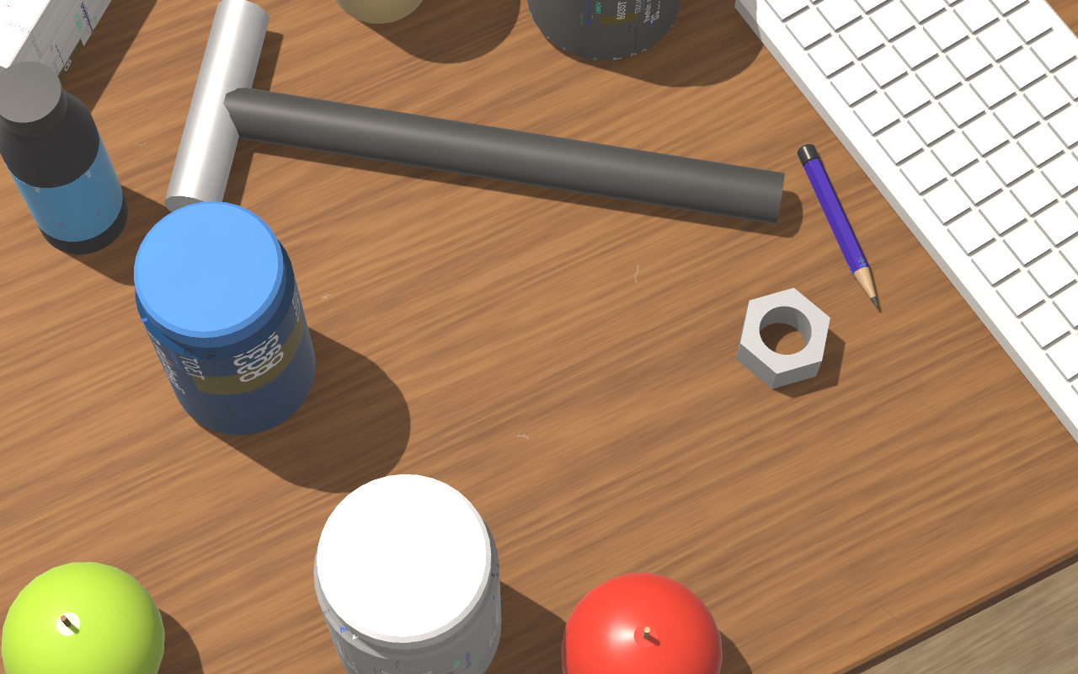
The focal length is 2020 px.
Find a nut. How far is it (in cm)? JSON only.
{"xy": [790, 314], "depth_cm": 95.5}
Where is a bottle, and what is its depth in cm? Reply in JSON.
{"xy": [59, 161], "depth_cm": 89.4}
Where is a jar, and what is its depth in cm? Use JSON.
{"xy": [409, 580], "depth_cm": 79.8}
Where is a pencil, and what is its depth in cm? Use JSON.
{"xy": [836, 218], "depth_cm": 97.7}
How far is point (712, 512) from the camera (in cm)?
93.0
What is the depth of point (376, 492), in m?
0.812
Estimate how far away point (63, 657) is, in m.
0.840
